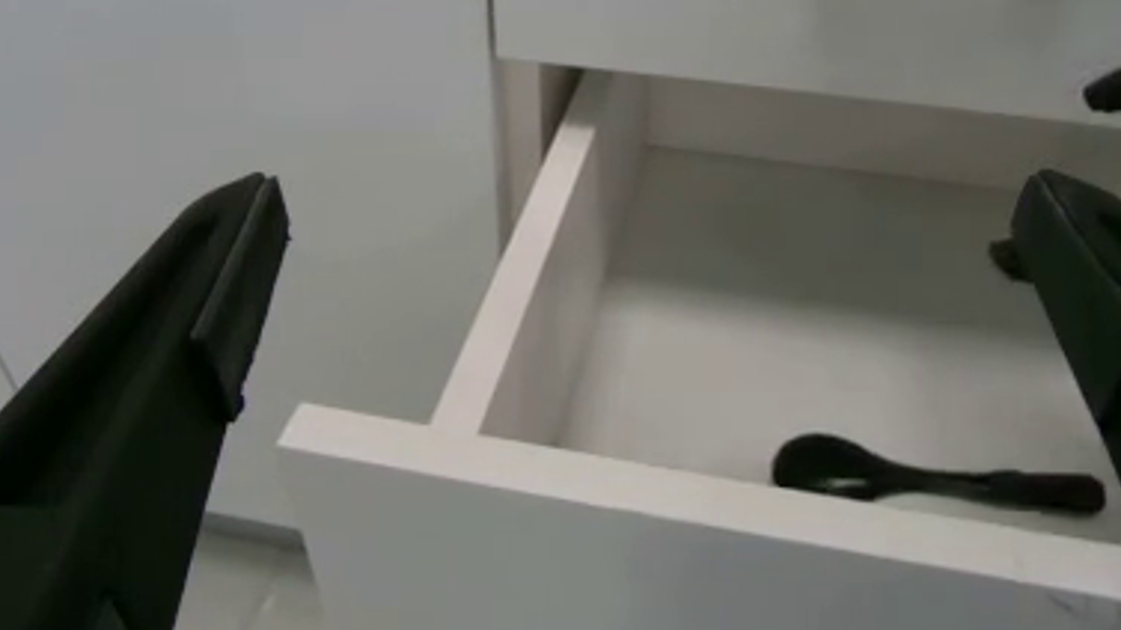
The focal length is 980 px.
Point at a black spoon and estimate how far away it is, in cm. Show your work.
Location: (822, 465)
Edges: (777, 457), (1101, 507)
Size in the image = sqrt((1101 - 777)^2 + (507 - 457)^2) = 328 px
True size: about 16.1 cm
Distance = focal length * true size / size in the image = 980 * 16.1 / 328 = 48.1 cm
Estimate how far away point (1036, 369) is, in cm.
55.1
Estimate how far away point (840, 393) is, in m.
0.540
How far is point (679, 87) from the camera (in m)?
0.655
